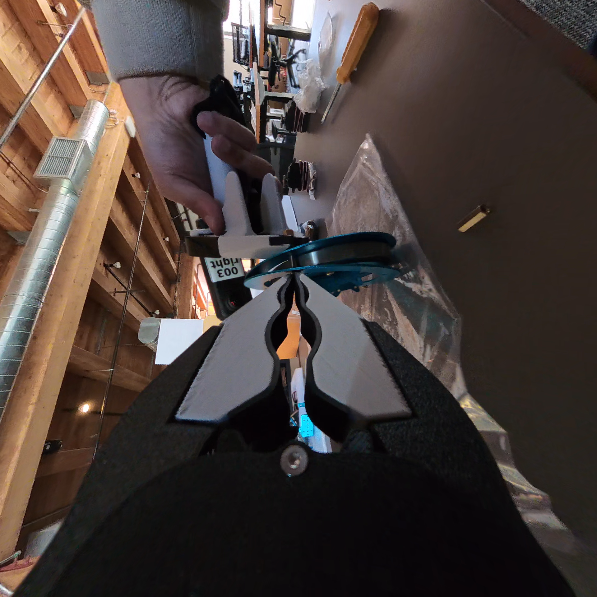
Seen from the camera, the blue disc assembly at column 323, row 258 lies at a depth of 15 cm.
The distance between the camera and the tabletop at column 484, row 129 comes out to 12 cm.
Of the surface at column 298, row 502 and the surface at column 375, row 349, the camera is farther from the surface at column 375, row 349.
